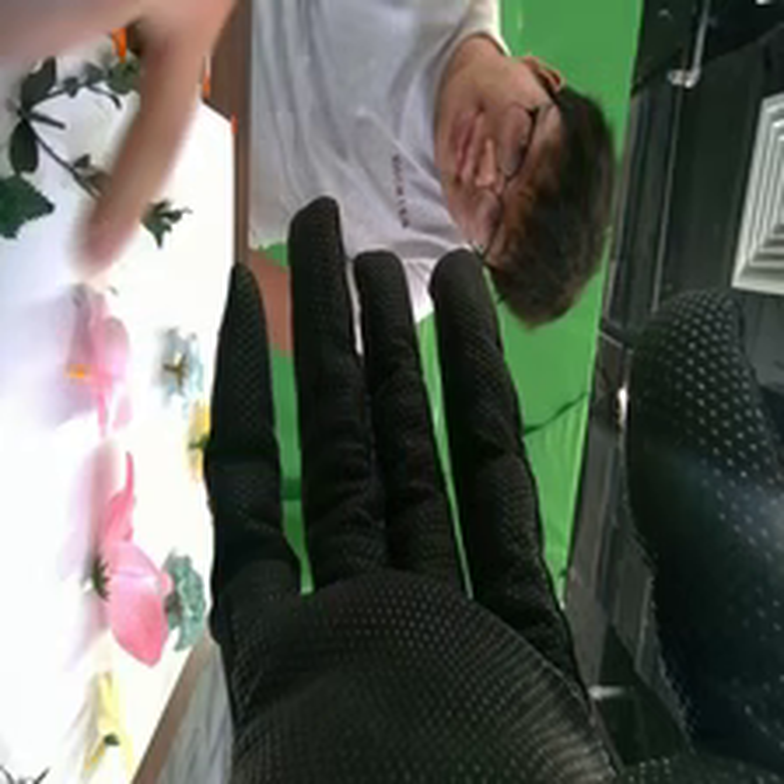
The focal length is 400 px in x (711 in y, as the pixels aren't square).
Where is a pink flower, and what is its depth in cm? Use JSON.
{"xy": [134, 593], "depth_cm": 24.4}
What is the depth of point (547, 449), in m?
1.59
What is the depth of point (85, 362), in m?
0.23
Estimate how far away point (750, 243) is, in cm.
175.2
